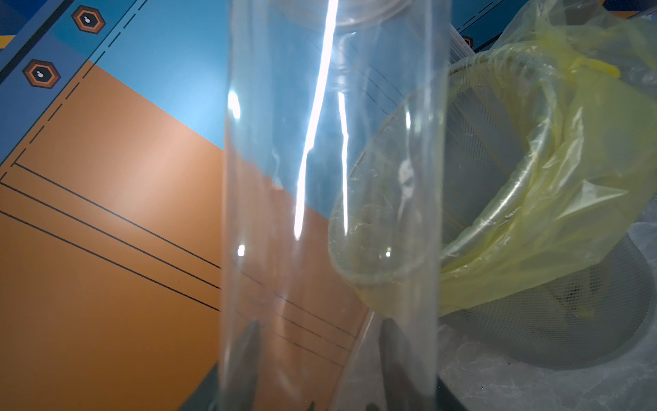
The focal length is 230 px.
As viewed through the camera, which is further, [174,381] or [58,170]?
[174,381]

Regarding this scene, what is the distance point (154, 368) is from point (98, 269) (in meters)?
0.21

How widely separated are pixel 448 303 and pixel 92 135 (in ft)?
1.95

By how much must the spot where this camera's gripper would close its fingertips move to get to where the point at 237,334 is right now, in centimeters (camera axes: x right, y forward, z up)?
(-17.8, 39.3, -21.4)

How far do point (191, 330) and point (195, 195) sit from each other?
0.26 metres

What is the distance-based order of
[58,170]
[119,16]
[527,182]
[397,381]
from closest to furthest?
1. [397,381]
2. [527,182]
3. [58,170]
4. [119,16]

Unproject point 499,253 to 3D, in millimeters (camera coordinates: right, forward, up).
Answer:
(107, 138, -29)

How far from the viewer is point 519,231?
130mm

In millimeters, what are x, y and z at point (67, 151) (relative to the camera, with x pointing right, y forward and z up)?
(-445, 402, 82)

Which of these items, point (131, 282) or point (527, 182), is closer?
point (527, 182)

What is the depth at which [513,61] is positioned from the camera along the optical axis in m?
0.19

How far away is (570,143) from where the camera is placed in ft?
0.42

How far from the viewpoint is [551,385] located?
0.27 m

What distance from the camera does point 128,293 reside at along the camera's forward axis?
431 millimetres

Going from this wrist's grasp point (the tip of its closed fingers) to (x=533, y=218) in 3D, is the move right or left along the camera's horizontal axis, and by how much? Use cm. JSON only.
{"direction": "right", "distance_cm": 11.7}

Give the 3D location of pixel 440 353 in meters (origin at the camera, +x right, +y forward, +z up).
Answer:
(0.204, 0.393, -0.244)

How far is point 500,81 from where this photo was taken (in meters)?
0.21

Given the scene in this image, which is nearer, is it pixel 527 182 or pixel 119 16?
pixel 527 182

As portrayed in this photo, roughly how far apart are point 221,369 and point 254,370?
2.1 cm

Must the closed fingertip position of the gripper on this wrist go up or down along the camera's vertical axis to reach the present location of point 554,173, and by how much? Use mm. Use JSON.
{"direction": "up", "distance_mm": 65}

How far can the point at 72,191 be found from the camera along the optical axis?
40.4cm

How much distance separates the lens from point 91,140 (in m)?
0.41

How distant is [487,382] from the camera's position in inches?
12.70

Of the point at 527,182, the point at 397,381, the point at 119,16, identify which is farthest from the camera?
the point at 119,16

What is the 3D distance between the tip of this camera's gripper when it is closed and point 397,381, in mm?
32

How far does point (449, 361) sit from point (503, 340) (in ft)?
0.33

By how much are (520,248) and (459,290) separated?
48 millimetres
